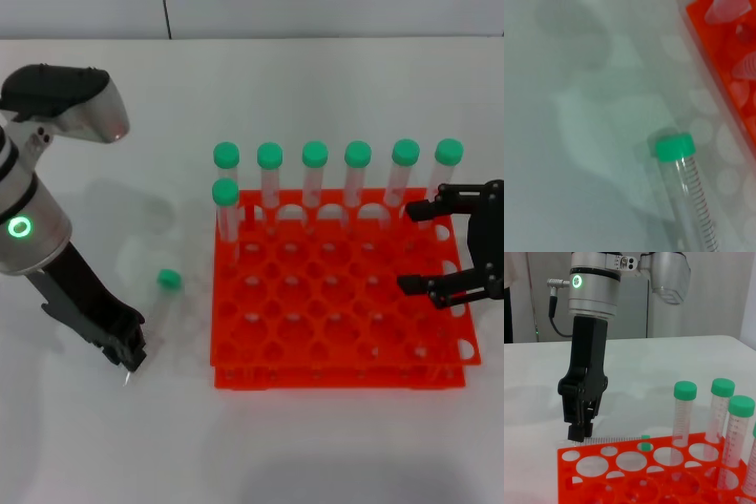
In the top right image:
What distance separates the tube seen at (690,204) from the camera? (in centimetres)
It's roughly 19.0 centimetres from the lens.
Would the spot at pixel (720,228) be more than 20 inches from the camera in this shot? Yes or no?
No
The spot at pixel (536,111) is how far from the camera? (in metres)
It's roughly 0.166 metres from the lens.
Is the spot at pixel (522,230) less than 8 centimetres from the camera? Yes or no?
No
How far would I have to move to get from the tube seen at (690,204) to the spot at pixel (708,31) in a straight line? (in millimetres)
The distance is about 103 millimetres.
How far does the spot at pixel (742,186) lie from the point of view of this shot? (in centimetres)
Looks like 20.5 centimetres.
